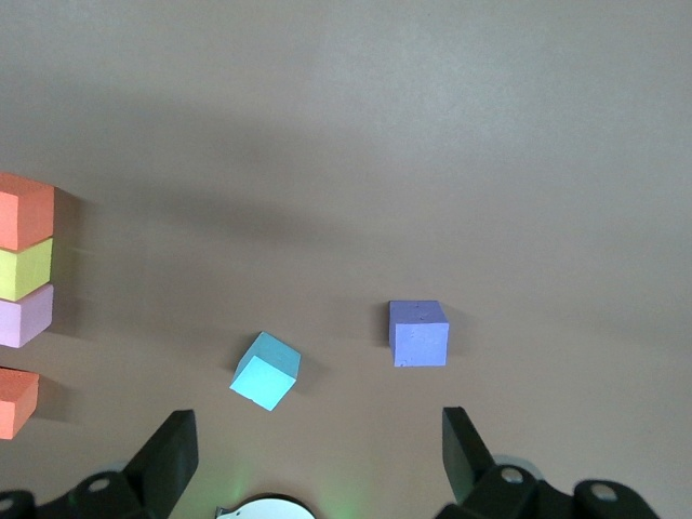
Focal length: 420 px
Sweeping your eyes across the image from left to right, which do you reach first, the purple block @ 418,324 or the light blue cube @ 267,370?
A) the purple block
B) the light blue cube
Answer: B
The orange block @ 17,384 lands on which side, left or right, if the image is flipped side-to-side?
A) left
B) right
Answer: B
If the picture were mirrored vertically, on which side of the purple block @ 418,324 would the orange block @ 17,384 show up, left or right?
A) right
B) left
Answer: B
